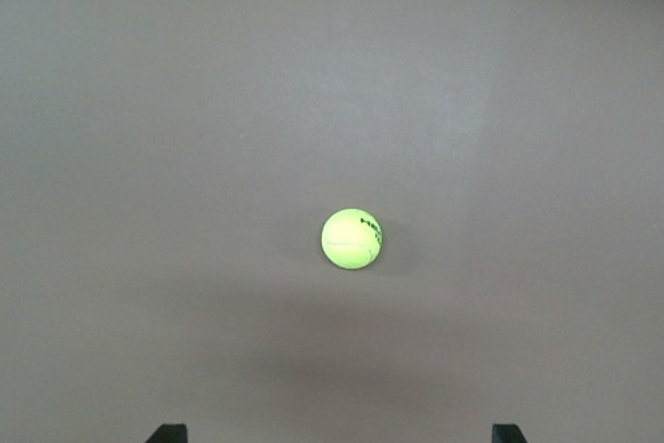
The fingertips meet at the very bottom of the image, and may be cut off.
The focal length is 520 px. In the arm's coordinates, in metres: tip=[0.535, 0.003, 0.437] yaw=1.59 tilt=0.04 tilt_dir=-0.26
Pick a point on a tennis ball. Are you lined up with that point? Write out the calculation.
Tennis ball: at (350, 232)
Where the gripper would land: (369, 248)
Error right in the image ≈ -0.020 m
Error up in the image ≈ 0.017 m
Image right, in the arm's axes = (cos(yaw), sin(yaw)) = (cos(1.59), sin(1.59)) = (-0.019, 1.000)
Image up, in the arm's axes = (-sin(yaw), cos(yaw)) = (-1.000, -0.019)
Move = error right × image right + error up × image up = -0.020 × (-0.019, 1.000) + 0.017 × (-1.000, -0.019) = (-0.017, -0.020) m
New position = tip + move = (0.535, 0.003) + (-0.017, -0.020) = (0.518, -0.017) m
Distance to move = √((-0.017)² + (-0.020)²) = 0.026 m
Lined up (within 0.02 m)? 0.026 ≥ 0.02, so no
